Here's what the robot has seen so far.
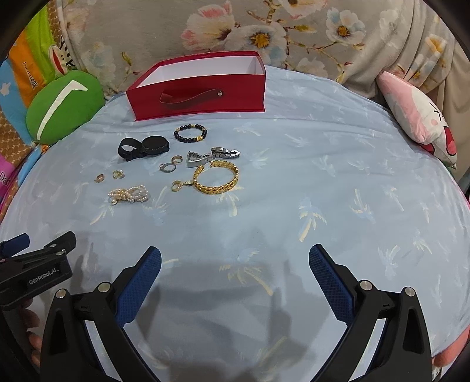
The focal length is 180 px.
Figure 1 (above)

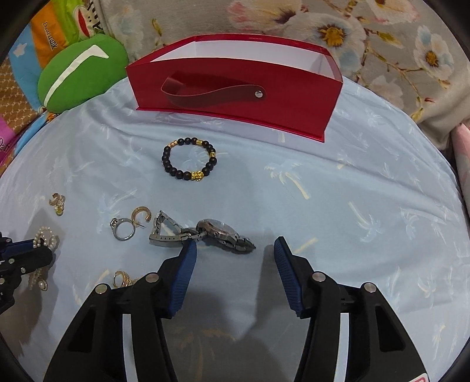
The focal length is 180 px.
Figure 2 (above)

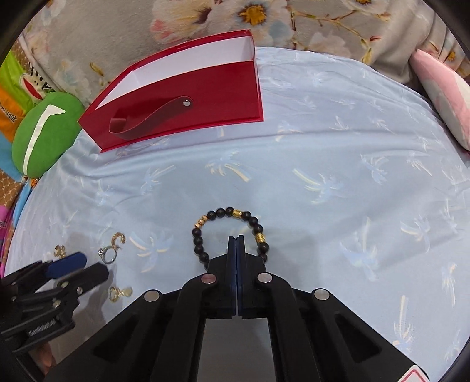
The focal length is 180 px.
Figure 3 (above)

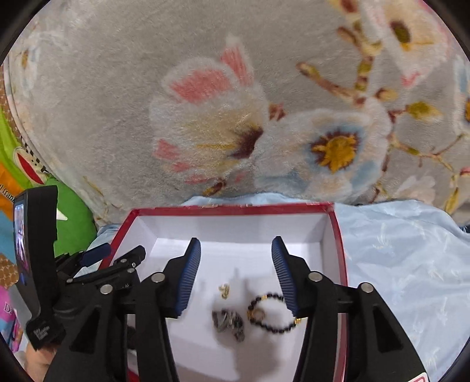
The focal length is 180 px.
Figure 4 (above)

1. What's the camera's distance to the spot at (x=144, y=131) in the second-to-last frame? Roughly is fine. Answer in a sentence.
It's about 23 centimeters away.
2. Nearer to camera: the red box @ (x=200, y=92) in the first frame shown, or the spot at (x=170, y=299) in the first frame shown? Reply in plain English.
The spot at (x=170, y=299) in the first frame shown, it seems.
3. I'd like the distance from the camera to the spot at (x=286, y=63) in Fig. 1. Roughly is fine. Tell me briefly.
Looks like 51 centimeters.
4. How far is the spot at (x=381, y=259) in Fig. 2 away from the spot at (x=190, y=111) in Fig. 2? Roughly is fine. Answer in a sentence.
That's roughly 30 centimeters.
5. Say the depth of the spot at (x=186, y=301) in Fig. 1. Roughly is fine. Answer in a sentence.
I'd say 14 centimeters.
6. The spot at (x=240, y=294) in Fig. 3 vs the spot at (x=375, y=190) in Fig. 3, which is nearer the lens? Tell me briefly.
the spot at (x=240, y=294) in Fig. 3
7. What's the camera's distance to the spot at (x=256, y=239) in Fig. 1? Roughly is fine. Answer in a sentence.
It's 18 centimeters away.
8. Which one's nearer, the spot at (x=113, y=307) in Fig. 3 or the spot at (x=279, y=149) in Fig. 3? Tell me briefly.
Looks like the spot at (x=113, y=307) in Fig. 3.
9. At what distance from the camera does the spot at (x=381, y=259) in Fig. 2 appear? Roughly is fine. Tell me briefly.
12 centimeters or so.
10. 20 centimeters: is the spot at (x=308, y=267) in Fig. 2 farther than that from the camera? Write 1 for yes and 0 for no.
0
